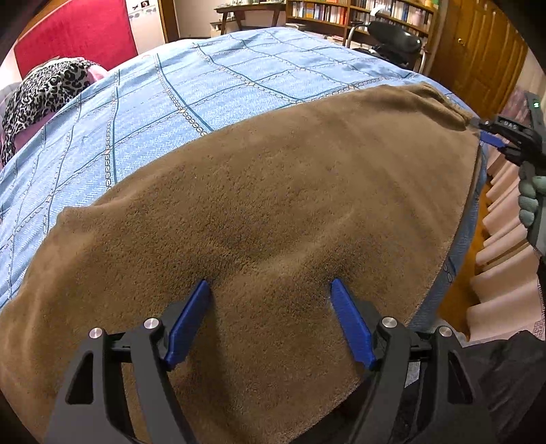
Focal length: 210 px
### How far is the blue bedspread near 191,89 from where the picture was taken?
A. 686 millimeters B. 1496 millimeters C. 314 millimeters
C

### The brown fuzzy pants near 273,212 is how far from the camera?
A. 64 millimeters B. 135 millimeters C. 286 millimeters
B

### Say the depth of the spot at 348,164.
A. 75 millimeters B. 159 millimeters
B

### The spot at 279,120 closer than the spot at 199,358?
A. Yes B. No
B

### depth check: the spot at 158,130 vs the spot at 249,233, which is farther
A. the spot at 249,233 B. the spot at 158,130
B

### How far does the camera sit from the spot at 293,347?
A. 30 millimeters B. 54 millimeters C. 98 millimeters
C

